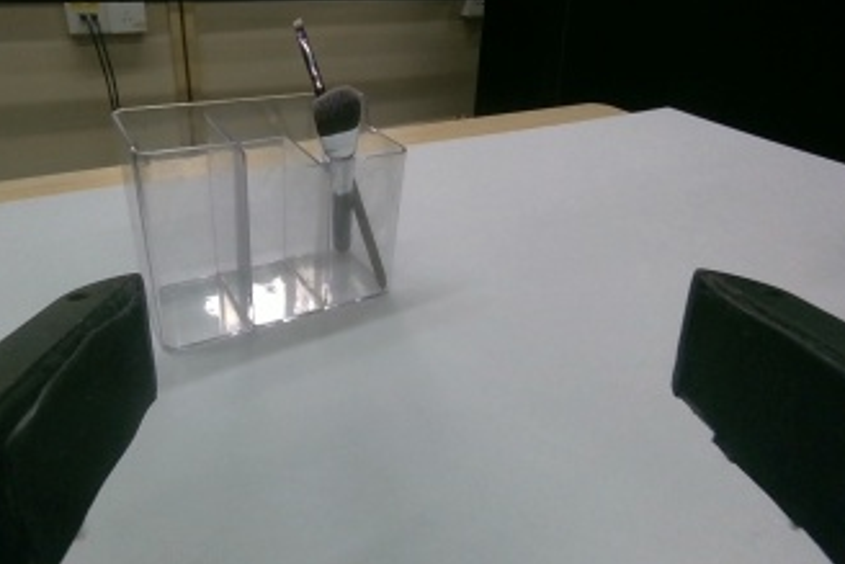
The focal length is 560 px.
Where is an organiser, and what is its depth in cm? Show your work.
Location: (246, 261)
Endpoints: (136, 231), (400, 186)
Apparent size = sqrt((400 - 136)^2 + (231 - 186)^2) = 268 px
Physical size: about 12.6 cm
Distance = focal length * physical size / apparent size = 560 * 12.6 / 268 = 26.3 cm
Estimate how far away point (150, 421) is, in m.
0.232
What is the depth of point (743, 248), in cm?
39.2
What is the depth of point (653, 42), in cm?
125.4
